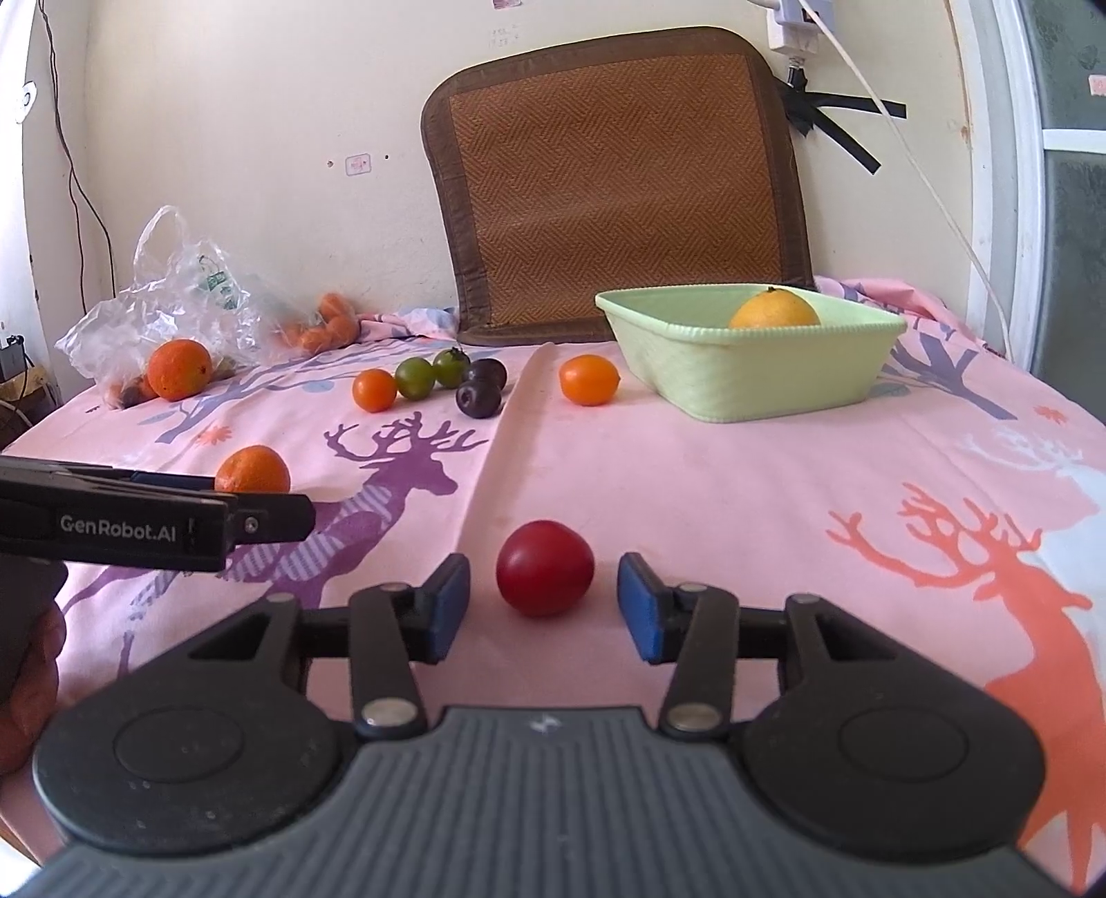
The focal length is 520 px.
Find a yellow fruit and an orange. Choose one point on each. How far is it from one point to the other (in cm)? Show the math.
Yellow fruit: pixel (773, 307), depth ≈ 29.3 cm
Orange: pixel (589, 378), depth ≈ 29.9 cm
Offset across the image ≈ 12.7 cm
Depth offset = 29.9 - 29.3 = 0.6 cm
Total distance = sqrt(offset across the image^2 + depth offset^2) = sqrt(12.7^2 + 0.6^2) = 12.7 cm
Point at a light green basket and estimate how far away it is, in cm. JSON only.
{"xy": [724, 375], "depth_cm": 24.7}
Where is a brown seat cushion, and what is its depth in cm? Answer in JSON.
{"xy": [631, 160], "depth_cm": 47.5}
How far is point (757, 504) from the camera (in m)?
0.198
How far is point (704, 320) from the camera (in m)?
0.395
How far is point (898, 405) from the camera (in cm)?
26.9
